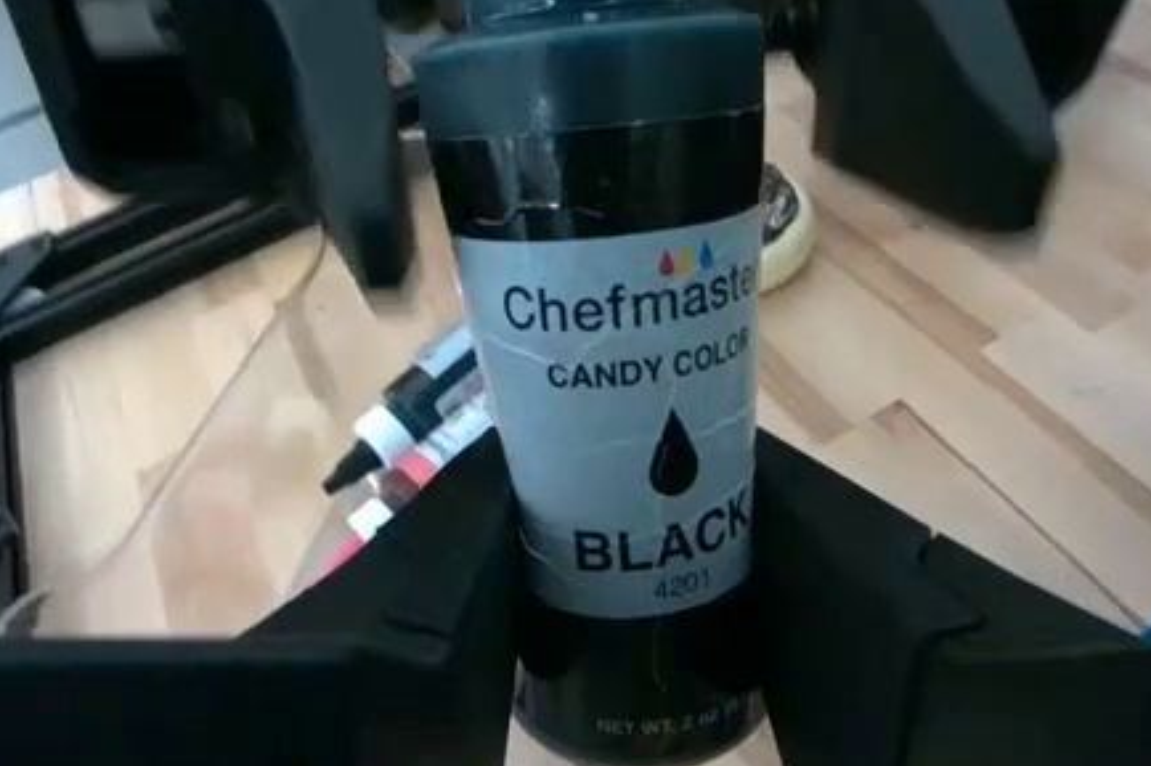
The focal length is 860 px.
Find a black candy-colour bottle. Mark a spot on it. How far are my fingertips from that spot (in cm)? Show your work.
Where the fingertips would meet: at (633, 457), depth ≈ 11.0 cm
Black candy-colour bottle: at (595, 88), depth ≈ 6.9 cm
Forward = object depth − fingertip depth = 6.9 − 11.0 = -4.1 cm
Right of the fingertips ≈ -0.7 cm
Down from the fingertips ≈ -3.7 cm
Distance = √(forward² + right² + down²) = √((-4.1)² + (-0.7)² + (-3.7)²) = 5.6 cm
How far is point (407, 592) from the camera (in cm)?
6.4
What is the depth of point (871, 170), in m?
0.121
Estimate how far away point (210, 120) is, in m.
0.140
